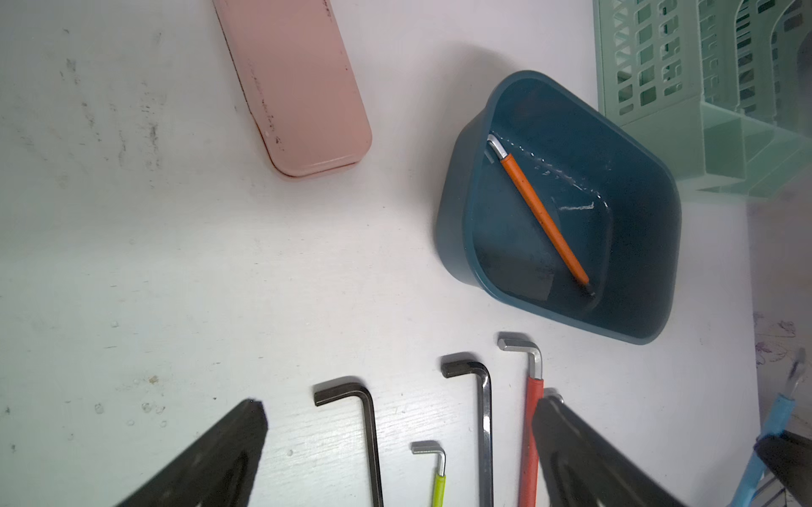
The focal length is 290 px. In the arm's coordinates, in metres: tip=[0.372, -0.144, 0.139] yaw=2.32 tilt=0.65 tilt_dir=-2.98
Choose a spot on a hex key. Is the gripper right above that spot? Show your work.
Hex key: pixel (348, 389)
Spot straight below the gripper: (334, 332)
Error right in the picture ≈ 0.009 m
Error up in the picture ≈ -0.039 m
Picture right, in the arm's axes = (cos(yaw), sin(yaw)) = (cos(2.32), sin(2.32)) = (-0.681, 0.732)
Picture up, in the arm's axes = (-sin(yaw), cos(yaw)) = (-0.732, -0.681)
Move = error right × picture right + error up × picture up = 0.009 × (-0.681, 0.732) + (-0.039) × (-0.732, -0.681) = (0.022, 0.033) m
New position = tip + move = (0.372, -0.144) + (0.022, 0.033) = (0.394, -0.111) m
Distance to move = √(0.022² + 0.033²) = 0.040 m
Lined up (within 0.02 m)? 0.040 ≥ 0.02, so no
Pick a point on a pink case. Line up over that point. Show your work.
Pink case: pixel (283, 37)
Spot straight below the gripper: (334, 332)
Error right in the picture ≈ -0.039 m
Error up in the picture ≈ 0.183 m
Picture right, in the arm's axes = (cos(yaw), sin(yaw)) = (cos(2.32), sin(2.32)) = (-0.681, 0.732)
Picture up, in the arm's axes = (-sin(yaw), cos(yaw)) = (-0.732, -0.681)
Move = error right × picture right + error up × picture up = -0.039 × (-0.681, 0.732) + 0.183 × (-0.732, -0.681) = (-0.107, -0.153) m
New position = tip + move = (0.372, -0.144) + (-0.107, -0.153) = (0.265, -0.297) m
Distance to move = √((-0.107)² + (-0.153)²) = 0.187 m
Already lined up (within 0.02 m)? 0.187 ≥ 0.02, so no
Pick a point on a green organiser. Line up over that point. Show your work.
Green organiser: pixel (700, 83)
Spot straight below the gripper: (334, 332)
Error right in the picture ≈ 0.318 m
Error up in the picture ≈ 0.204 m
Picture right, in the arm's axes = (cos(yaw), sin(yaw)) = (cos(2.32), sin(2.32)) = (-0.681, 0.732)
Picture up, in the arm's axes = (-sin(yaw), cos(yaw)) = (-0.732, -0.681)
Move = error right × picture right + error up × picture up = 0.318 × (-0.681, 0.732) + 0.204 × (-0.732, -0.681) = (-0.366, 0.094) m
New position = tip + move = (0.372, -0.144) + (-0.366, 0.094) = (0.006, -0.050) m
Distance to move = √((-0.366)² + 0.094²) = 0.378 m
Already lined up (within 0.02 m)? 0.378 ≥ 0.02, so no
